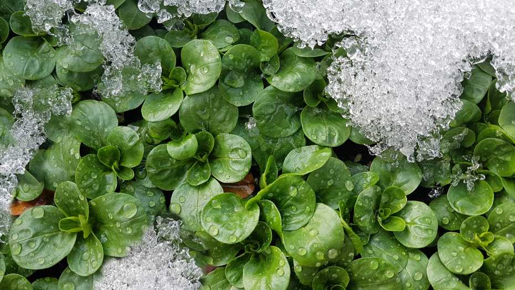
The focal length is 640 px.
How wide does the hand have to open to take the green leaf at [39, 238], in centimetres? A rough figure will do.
I'd put it at 3 cm.

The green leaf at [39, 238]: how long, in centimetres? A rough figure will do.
5 cm end to end.

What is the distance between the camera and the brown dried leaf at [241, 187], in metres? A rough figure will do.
Roughly 0.37 m from the viewpoint.

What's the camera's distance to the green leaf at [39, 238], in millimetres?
About 350 mm.

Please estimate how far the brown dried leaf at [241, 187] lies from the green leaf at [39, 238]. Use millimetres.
~115 mm

